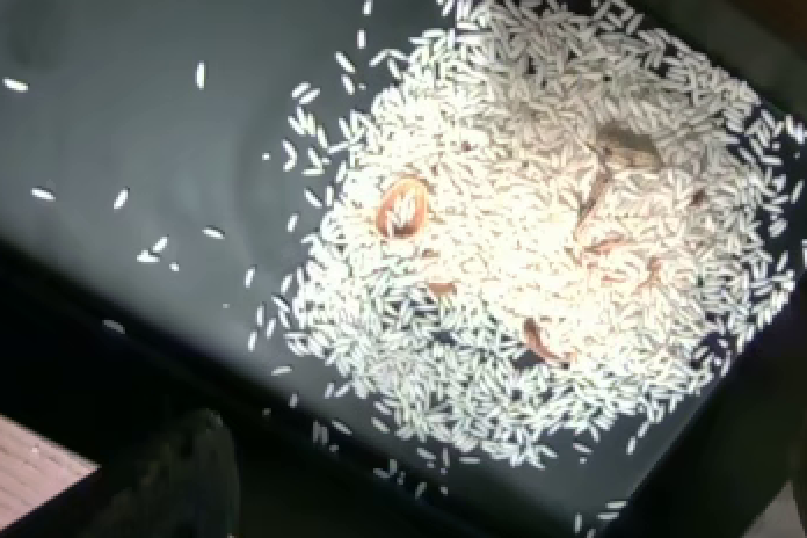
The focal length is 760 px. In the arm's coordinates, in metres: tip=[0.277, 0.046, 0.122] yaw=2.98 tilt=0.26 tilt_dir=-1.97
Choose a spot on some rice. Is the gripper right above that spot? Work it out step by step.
Rice: at (550, 228)
Where the gripper would land: (478, 211)
Gap right in the image ≈ 0.021 m
Gap up in the image ≈ -0.005 m
Image right, in the arm's axes = (cos(yaw), sin(yaw)) = (cos(2.98), sin(2.98)) = (-0.987, 0.161)
Image up, in the arm's axes = (-sin(yaw), cos(yaw)) = (-0.161, -0.987)
Move = gap right × image right + gap up × image up = 0.021 × (-0.987, 0.161) + (-0.005) × (-0.161, -0.987) = (-0.020, 0.008) m
Goal = tip + move = (0.277, 0.046) + (-0.020, 0.008) = (0.257, 0.054) m
Length of the move = √((-0.020)² + 0.008²) = 0.022 m
Lined up (within 0.02 m)? 0.022 ≥ 0.02, so no
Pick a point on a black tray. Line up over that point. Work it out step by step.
Black tray: at (66, 19)
Where the gripper would land: (478, 211)
Gap right in the image ≈ -0.113 m
Gap up in the image ≈ 0.054 m
Image right, in the arm's axes = (cos(yaw), sin(yaw)) = (cos(2.98), sin(2.98)) = (-0.987, 0.161)
Image up, in the arm's axes = (-sin(yaw), cos(yaw)) = (-0.161, -0.987)
Move = gap right × image right + gap up × image up = -0.113 × (-0.987, 0.161) + 0.054 × (-0.161, -0.987) = (0.103, -0.071) m
Goal = tip + move = (0.277, 0.046) + (0.103, -0.071) = (0.380, -0.025) m
Length of the move = √(0.103² + (-0.071)²) = 0.125 m
Lined up already (within 0.02 m)? 0.125 ≥ 0.02, so no
